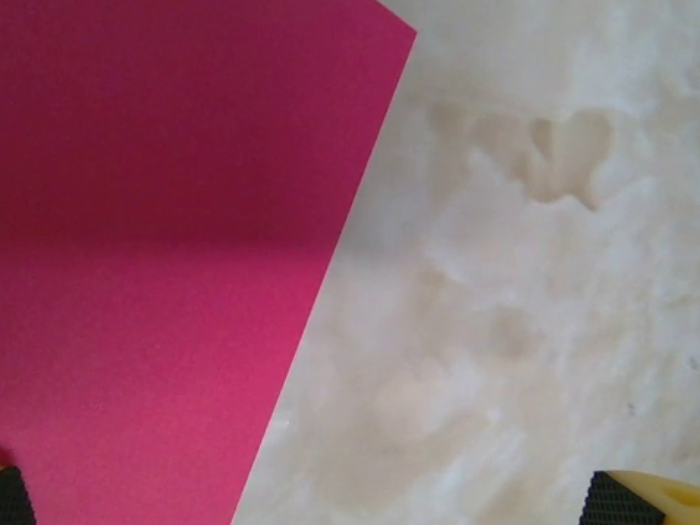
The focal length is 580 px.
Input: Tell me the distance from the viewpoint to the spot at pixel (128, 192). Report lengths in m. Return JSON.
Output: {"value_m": 0.085}
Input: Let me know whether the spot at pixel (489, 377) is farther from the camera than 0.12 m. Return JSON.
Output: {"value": true}
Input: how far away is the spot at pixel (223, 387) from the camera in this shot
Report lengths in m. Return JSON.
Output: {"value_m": 0.107}
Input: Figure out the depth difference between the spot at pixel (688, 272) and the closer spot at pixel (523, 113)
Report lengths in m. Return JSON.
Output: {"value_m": 0.094}
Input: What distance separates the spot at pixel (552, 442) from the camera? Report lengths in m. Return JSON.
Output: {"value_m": 0.204}
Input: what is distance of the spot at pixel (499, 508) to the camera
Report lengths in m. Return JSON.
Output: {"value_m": 0.194}
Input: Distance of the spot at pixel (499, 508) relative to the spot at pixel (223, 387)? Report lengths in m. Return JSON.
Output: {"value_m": 0.128}
